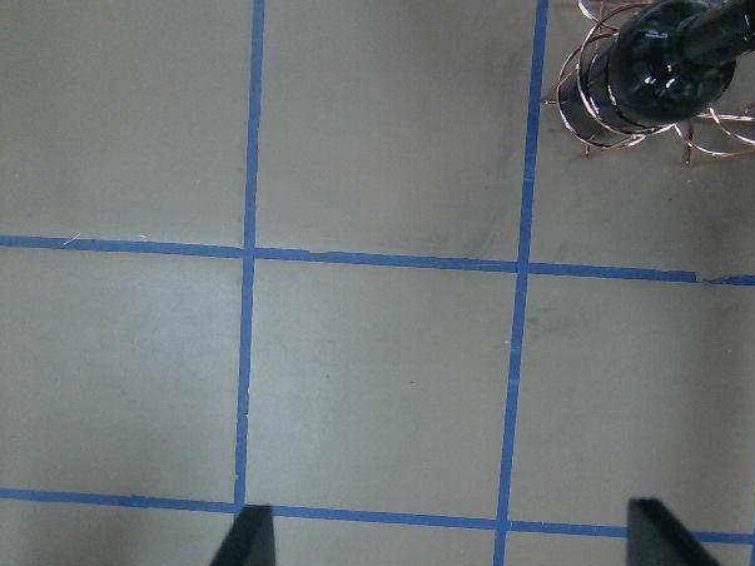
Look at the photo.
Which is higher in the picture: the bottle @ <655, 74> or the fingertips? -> the bottle @ <655, 74>
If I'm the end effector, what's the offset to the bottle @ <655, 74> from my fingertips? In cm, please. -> right by 13.1, then up by 17.1, then forward by 18.6
